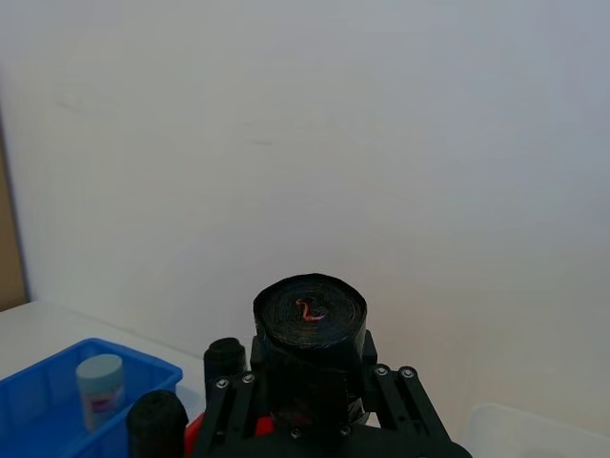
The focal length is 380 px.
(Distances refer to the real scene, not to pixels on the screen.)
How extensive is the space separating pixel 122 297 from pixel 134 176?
229 mm

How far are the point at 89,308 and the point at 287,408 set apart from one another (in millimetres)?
732

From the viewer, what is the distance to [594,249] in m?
0.345

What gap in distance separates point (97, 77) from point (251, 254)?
376 millimetres

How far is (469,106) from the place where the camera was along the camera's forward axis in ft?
1.206

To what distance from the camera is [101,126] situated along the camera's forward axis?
1.988 feet

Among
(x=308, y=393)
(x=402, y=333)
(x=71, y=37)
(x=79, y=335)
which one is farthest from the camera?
(x=79, y=335)

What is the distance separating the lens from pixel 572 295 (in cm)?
36.0

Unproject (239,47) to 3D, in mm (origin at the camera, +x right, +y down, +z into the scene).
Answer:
(-80, -229, 469)

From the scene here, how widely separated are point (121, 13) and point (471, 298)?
23.76 inches

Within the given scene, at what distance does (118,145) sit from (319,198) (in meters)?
0.357

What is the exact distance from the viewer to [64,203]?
68.7 cm

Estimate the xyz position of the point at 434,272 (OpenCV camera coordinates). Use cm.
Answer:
(14.5, 4.8, 41.6)

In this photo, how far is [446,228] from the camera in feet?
1.314

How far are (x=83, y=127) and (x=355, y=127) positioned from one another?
1.556ft

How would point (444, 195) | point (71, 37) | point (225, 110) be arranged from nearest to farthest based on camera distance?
point (444, 195)
point (225, 110)
point (71, 37)

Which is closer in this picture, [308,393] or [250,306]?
[308,393]

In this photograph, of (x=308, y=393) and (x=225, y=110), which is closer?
(x=308, y=393)

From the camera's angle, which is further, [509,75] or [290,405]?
[509,75]

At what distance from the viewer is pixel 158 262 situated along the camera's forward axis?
24.08 inches

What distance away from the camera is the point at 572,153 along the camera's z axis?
1.108 feet

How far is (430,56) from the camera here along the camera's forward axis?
0.375 m

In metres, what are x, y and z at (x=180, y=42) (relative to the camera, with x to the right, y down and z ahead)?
(-0.166, -0.253, 0.505)
